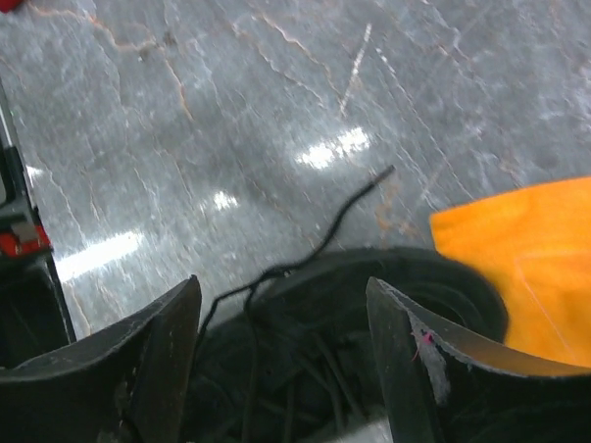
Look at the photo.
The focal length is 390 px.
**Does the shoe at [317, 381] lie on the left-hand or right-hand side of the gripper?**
right

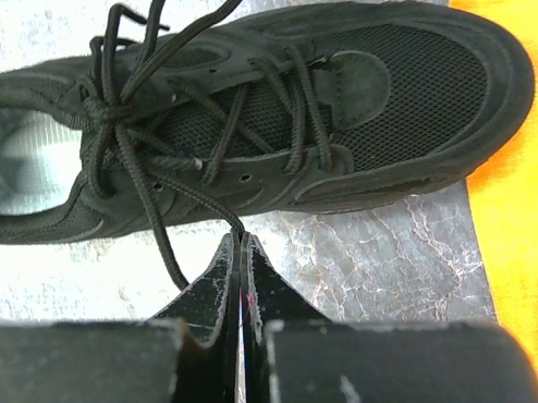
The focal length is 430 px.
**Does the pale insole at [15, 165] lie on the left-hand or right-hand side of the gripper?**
left

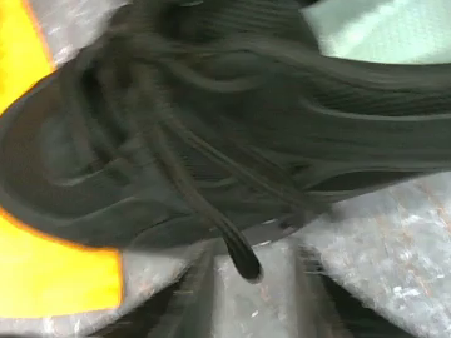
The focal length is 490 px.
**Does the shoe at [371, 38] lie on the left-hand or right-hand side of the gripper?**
right

